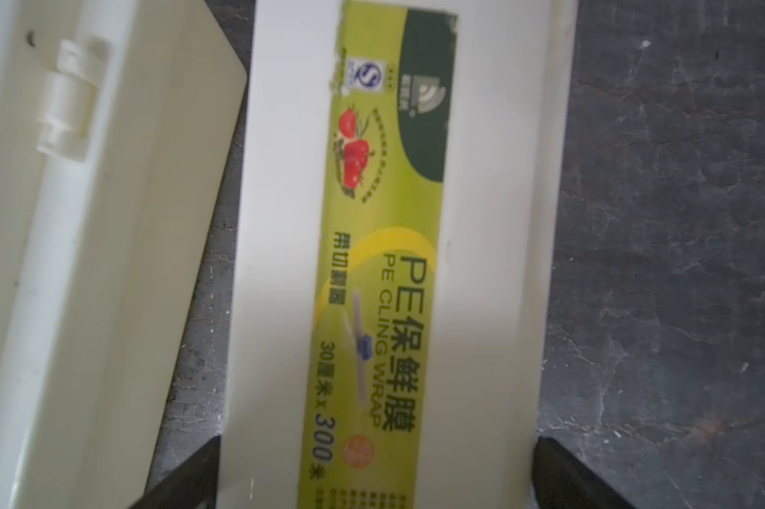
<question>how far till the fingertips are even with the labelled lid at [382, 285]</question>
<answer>0.009 m</answer>
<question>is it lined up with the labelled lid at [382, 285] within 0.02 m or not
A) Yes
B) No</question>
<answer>B</answer>
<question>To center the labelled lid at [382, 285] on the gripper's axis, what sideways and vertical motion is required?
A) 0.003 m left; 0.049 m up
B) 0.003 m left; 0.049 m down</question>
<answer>A</answer>
